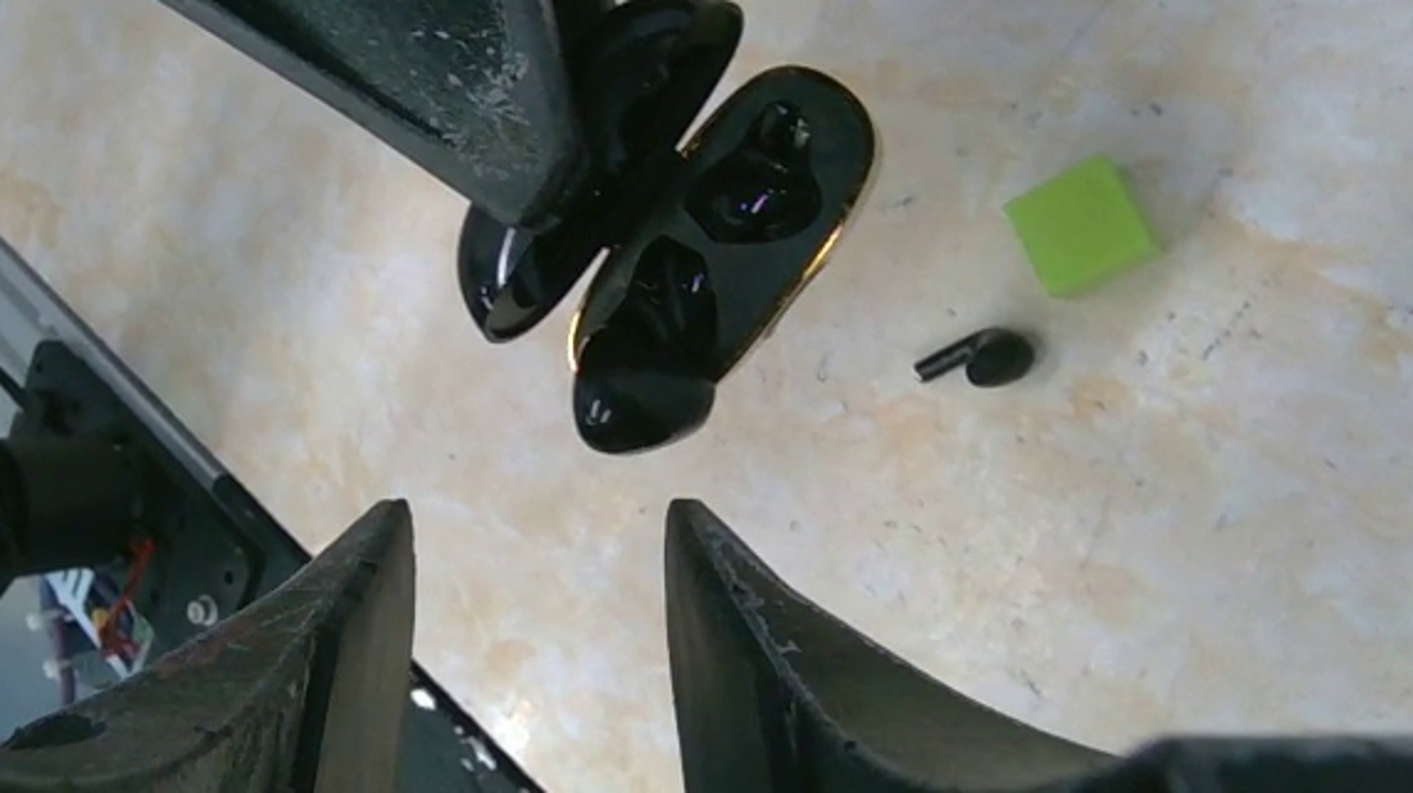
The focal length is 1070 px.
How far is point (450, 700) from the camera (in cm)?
39.9
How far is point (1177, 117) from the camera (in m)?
0.257
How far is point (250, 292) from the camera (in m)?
0.465
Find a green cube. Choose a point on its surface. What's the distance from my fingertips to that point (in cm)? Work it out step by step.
Where the fingertips would meet: at (540, 518), depth ≈ 14.9 cm
Green cube: at (1088, 240), depth ≈ 24.6 cm
Forward = object depth − fingertip depth = 24.6 − 14.9 = 9.7 cm
Right of the fingertips ≈ 12.4 cm
Down from the fingertips ≈ -5.0 cm
Total distance = √(forward² + right² + down²) = √(9.7² + 12.4² + (-5.0)²) = 16.5 cm
